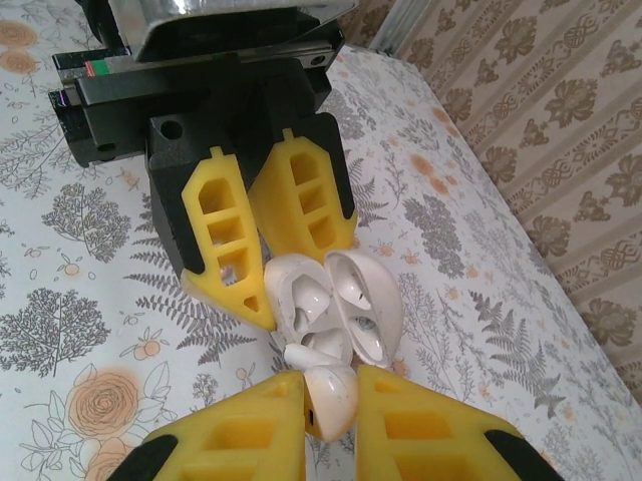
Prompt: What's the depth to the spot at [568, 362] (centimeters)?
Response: 48 cm

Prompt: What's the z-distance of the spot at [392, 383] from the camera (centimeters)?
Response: 8 cm

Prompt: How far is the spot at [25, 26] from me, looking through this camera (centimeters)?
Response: 38 cm

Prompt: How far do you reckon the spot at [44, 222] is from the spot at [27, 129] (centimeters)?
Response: 10 cm

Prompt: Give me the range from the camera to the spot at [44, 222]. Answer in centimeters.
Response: 29 cm

